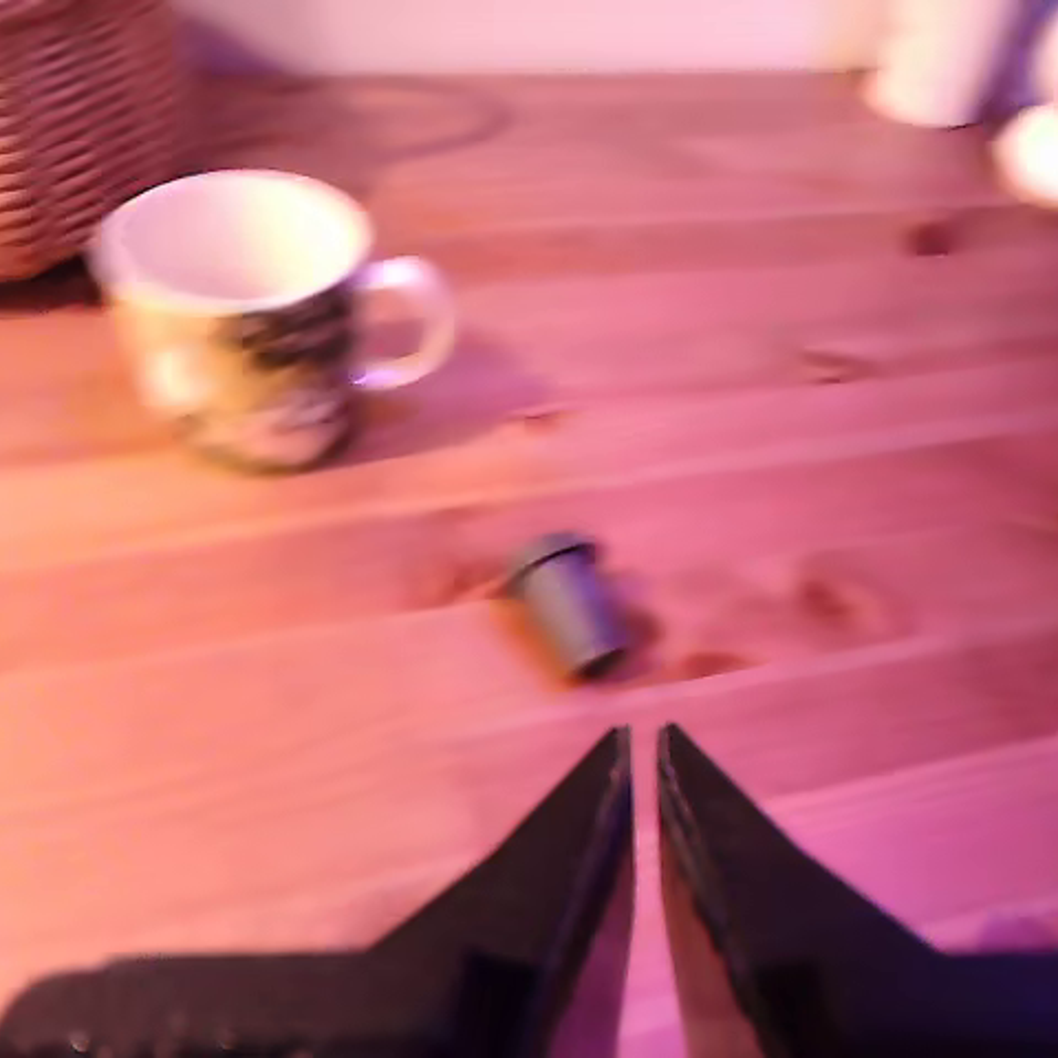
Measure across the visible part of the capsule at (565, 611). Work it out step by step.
Actual size ~ 2.7 cm
Edges: (537, 631), (607, 582)
Size in the image = sqrt((607 - 537)**2 + (631 - 582)**2) = 85 px
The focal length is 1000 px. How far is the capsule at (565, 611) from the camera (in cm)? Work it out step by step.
Depth = focal length * actual size / size in the image = 1000 * 2.7 / 85 = 31.8 cm
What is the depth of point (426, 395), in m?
0.405
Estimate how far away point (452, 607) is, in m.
0.334
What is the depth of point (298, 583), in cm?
33.3
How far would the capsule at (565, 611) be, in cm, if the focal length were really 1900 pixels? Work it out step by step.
Depth = focal length * actual size / size in the image = 1900 * 2.7 / 85 = 60.4 cm
